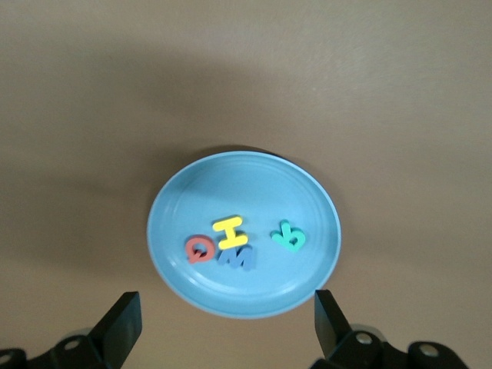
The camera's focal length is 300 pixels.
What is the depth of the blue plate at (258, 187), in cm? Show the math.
Physical size ≈ 19.7 cm
Edge pixels: (147, 234), (340, 234)
Size in the image = 340 − 147 = 193 px
Distance from the camera = focal length × physical size ÷ size in the image = 300 × 19.7 ÷ 193 = 30.6 cm
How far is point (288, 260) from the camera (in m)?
0.335
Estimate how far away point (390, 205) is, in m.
0.309
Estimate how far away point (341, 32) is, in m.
0.253
